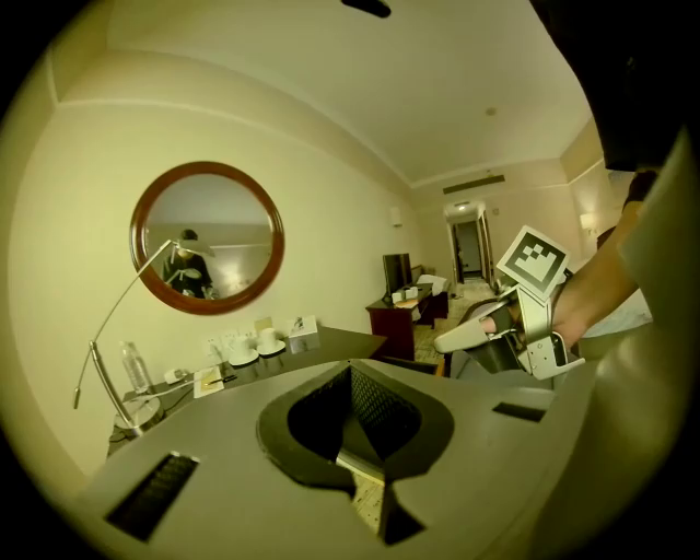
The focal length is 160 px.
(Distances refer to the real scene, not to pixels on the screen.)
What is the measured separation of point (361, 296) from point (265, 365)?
3.558 feet

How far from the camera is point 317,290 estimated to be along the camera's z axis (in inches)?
46.16

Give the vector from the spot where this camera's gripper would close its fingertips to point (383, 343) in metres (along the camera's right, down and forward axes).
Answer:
(0.171, 0.246, 0.617)

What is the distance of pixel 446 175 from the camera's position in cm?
297.2

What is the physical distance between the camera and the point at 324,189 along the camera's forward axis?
1.296 m

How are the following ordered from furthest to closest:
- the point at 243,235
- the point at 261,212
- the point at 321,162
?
the point at 321,162
the point at 261,212
the point at 243,235

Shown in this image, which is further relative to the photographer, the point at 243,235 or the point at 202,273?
the point at 243,235

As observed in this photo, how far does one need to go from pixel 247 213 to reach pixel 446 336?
3.363 feet

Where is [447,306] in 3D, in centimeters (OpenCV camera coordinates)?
(171.8, 45.9, 248.4)

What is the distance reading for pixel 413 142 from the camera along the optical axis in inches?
78.72

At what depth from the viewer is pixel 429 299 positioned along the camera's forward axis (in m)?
2.087

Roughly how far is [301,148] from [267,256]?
0.966 meters

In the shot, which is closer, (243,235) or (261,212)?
(243,235)

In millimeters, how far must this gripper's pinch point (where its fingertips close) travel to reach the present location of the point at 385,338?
718

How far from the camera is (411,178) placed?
319.9cm

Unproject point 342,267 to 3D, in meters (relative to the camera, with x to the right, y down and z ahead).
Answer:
(-0.015, -0.101, 1.398)

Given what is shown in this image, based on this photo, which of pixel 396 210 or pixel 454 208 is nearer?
pixel 396 210

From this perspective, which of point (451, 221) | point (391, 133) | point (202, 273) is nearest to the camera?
point (202, 273)

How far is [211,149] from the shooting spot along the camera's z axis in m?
0.630

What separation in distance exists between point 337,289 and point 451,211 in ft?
12.949

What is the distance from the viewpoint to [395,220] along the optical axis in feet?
7.672

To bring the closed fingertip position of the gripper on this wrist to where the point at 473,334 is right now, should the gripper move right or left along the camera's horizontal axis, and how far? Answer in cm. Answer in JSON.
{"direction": "right", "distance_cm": 14.2}

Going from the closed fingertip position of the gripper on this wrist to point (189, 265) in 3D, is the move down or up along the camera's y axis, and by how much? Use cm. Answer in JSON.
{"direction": "up", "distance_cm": 11.8}

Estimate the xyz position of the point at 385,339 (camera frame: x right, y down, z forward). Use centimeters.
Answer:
(19.6, 29.0, 75.7)

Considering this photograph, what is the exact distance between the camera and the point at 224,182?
2.336 ft

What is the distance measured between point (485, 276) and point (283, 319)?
5.334m

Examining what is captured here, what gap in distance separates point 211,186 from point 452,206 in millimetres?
4202
